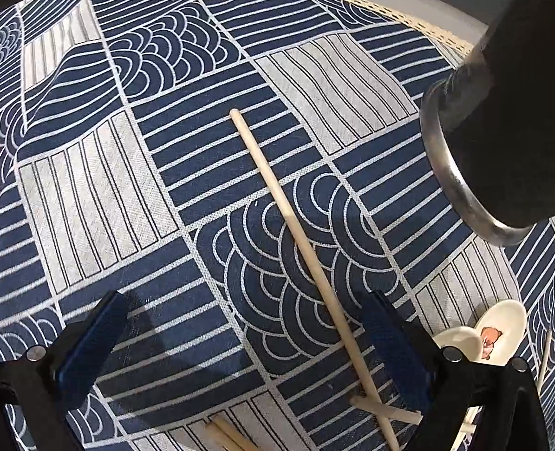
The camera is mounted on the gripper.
Of the spot at pixel (x=284, y=267) and the spot at pixel (x=380, y=71), which has the smaller depth?
spot at pixel (x=284, y=267)

How much distance lies between the spot at pixel (x=168, y=234) and the spot at pixel (x=294, y=410), point to point (metres)? Just the number.
0.093

Can you tell how far the spot at pixel (x=351, y=299) is from the camera (metres)? Just the number.
0.118

In this image, which is closer: the spot at pixel (x=294, y=410) or the spot at pixel (x=236, y=36)?
spot at pixel (x=294, y=410)

From this vantage point, how far off is the spot at pixel (x=168, y=234) (metres)? Just the number.
0.114

